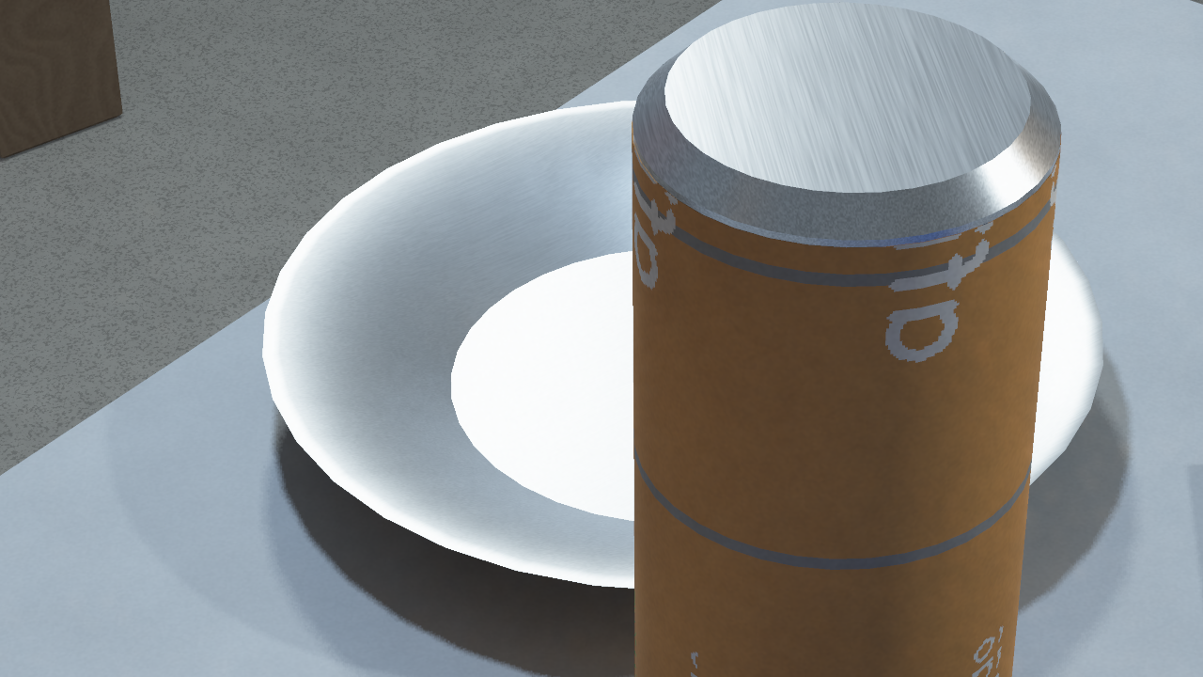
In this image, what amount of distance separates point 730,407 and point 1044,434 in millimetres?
147

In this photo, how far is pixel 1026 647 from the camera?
0.488m

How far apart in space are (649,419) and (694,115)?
0.043m

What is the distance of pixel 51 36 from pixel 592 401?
5.560ft

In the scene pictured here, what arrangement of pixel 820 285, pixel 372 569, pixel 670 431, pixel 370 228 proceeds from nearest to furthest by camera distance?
pixel 820 285
pixel 670 431
pixel 372 569
pixel 370 228

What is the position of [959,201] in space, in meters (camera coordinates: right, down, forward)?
(0.042, -0.016, 0.354)

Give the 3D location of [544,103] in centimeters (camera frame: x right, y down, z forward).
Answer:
(-4.3, -17.5, 225.2)

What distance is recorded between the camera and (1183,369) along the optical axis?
548 mm

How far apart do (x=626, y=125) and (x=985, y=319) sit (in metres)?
0.231

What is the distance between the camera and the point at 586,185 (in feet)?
1.902

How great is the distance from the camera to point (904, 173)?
0.356 m

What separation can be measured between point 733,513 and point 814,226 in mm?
46

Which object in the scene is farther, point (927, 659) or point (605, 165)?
point (605, 165)

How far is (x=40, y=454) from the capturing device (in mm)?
532

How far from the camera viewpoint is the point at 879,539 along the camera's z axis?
0.378 m

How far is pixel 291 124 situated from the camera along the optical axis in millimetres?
2232

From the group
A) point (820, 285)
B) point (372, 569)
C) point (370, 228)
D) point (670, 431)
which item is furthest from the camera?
point (370, 228)

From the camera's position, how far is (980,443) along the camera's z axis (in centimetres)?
37.7

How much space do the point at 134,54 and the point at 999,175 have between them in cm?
201.2

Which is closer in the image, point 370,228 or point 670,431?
point 670,431

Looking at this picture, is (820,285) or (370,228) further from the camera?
(370,228)

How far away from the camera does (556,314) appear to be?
0.557 m

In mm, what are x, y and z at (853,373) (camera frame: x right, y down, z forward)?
(30, 4, 363)
